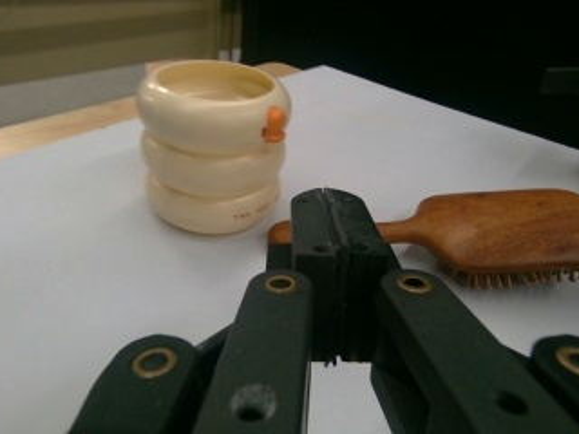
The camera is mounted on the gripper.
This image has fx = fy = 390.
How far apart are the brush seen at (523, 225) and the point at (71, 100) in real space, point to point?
Around 1.626 m, point to point.
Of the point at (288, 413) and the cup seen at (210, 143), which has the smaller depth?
That's the point at (288, 413).
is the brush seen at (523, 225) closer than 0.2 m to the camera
Nope
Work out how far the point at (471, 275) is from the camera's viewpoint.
0.272 m from the camera.
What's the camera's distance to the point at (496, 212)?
Depth: 0.272 m.
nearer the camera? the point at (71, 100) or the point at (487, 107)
That's the point at (487, 107).
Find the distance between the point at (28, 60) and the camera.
Estimated at 1.313 m.
